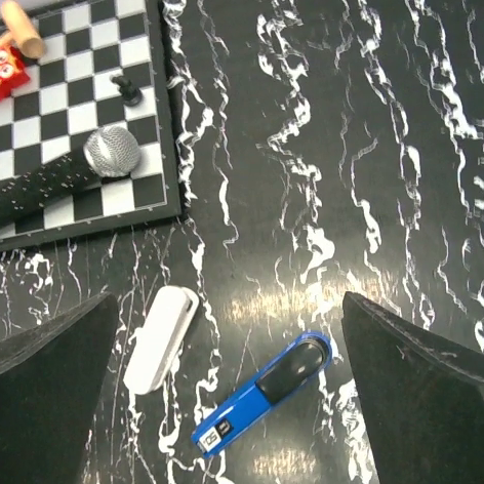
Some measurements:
[request] What lateral offset do the fingertips have to make up to be aligned with the microphone at 110,154?
[reply] Left 118 mm
[request] What lateral offset do the fingertips have to make up to be aligned with the blue stapler at 306,356?
[reply] Right 61 mm
[request] The blue stapler at 306,356: how far in front of the fingers, along the direction the hand points?
[reply] 65 mm
